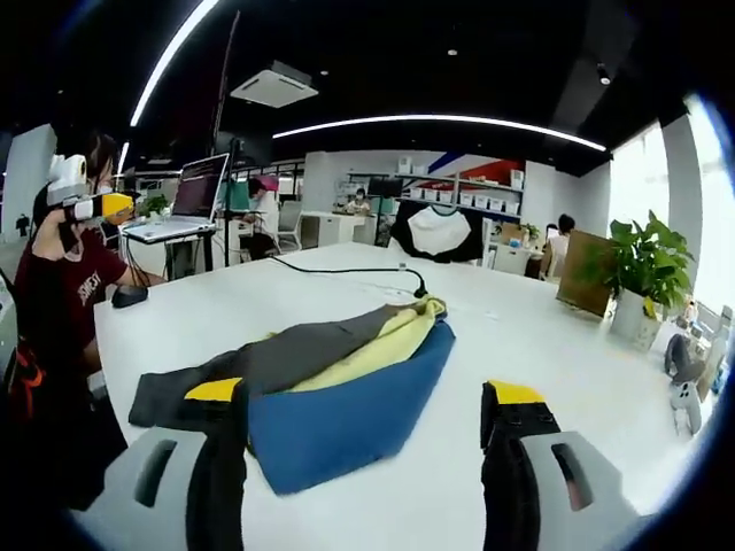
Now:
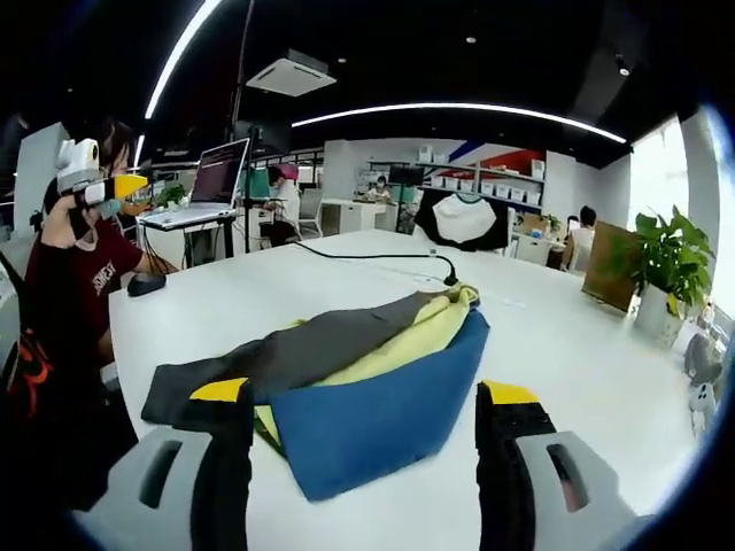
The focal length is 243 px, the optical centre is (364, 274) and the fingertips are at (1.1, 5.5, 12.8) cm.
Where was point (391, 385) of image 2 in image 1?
[355, 392]
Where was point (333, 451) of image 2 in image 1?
[300, 452]
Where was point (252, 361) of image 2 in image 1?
[227, 370]
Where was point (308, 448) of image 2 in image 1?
[277, 448]
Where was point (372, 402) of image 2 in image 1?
[337, 407]
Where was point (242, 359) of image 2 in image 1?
[219, 369]
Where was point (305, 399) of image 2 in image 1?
[275, 404]
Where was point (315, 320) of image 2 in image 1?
[285, 333]
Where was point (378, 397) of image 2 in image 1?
[342, 403]
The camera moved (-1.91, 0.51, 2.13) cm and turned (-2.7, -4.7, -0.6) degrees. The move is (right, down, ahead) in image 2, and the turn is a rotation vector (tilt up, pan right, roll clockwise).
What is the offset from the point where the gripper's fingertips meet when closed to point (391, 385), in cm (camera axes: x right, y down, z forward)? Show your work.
Same point in image 1: (355, 392)
Lens distortion: too large to triangulate
Estimated depth ~ 20.7 cm
Right of the camera ~ 2.4 cm
Down from the camera ~ 10.2 cm
Offset = (right, down, depth) - fingertips = (2.4, 10.2, 20.7) - (1.1, 5.5, 12.8) = (1.3, 4.7, 7.9) cm
Between the fingers? no
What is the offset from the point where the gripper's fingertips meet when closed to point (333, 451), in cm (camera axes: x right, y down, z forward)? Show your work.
Same point in image 1: (300, 452)
Lens distortion: too large to triangulate
Estimated depth ~ 13.8 cm
Right of the camera ~ -2.2 cm
Down from the camera ~ 12.6 cm
Offset = (right, down, depth) - fingertips = (-2.2, 12.6, 13.8) - (1.1, 5.5, 12.8) = (-3.3, 7.1, 1.0) cm
Between the fingers? no
